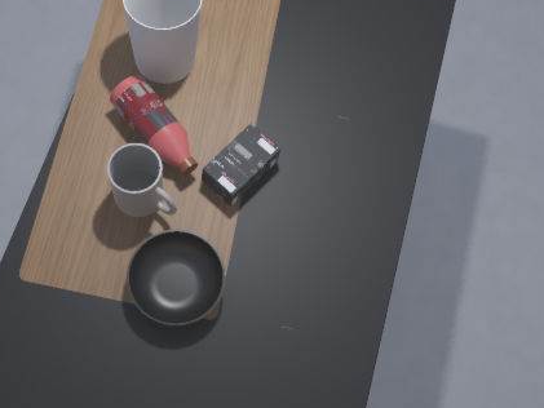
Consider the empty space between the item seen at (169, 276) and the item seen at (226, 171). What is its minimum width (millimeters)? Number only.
74

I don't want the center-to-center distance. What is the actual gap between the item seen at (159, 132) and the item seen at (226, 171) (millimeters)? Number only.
13

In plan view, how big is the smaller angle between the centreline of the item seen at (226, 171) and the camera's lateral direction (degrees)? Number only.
48

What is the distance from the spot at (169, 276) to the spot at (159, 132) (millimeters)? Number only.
214

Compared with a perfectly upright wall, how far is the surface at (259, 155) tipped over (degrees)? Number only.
90

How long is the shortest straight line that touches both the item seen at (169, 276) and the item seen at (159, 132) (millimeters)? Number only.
87

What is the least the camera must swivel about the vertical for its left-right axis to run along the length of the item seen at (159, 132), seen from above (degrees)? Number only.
51

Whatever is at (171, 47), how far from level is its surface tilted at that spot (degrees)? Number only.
87

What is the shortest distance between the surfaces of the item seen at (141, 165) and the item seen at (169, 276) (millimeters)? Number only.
22

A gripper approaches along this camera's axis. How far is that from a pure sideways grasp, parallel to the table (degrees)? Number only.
69

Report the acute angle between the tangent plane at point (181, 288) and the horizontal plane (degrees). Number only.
0

